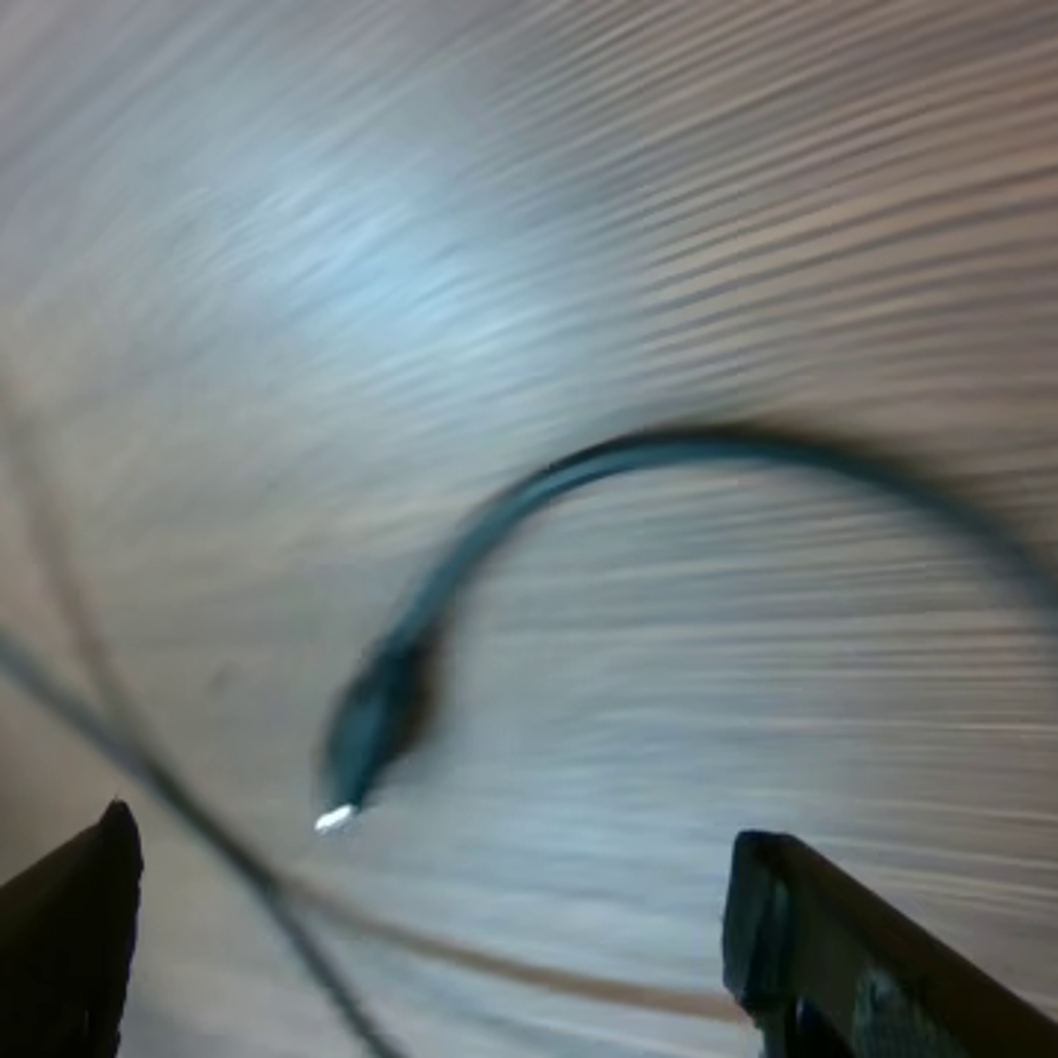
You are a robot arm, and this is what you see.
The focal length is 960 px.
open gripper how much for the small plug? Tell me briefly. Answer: Somewhere near 0.016 metres.
